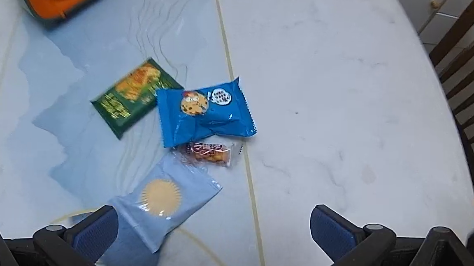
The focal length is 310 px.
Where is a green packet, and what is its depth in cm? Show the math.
Location: (135, 96)
Endpoints: (105, 120), (165, 71)
Apparent size = √((165 − 105)² + (120 − 71)²) = 77 px
Real size ≈ 8.2 cm
Distance = focal length × real size ÷ apparent size = 310 × 8.2 ÷ 77 = 33.0 cm
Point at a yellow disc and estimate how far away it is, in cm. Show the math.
Location: (163, 201)
Endpoints: (147, 210), (175, 183)
Apparent size = √((175 − 147)² + (210 − 183)²) = 39 px
Real size ≈ 3.5 cm
Distance = focal length × real size ÷ apparent size = 310 × 3.5 ÷ 39 = 27.8 cm
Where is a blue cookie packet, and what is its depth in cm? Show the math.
Location: (205, 113)
Endpoints: (159, 119), (248, 107)
Apparent size = √((248 − 159)² + (119 − 107)²) = 90 px
Real size ≈ 8.6 cm
Distance = focal length × real size ÷ apparent size = 310 × 8.6 ÷ 90 = 29.6 cm
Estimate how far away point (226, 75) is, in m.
0.340
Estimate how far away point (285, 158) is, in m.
0.307
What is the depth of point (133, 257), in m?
0.259
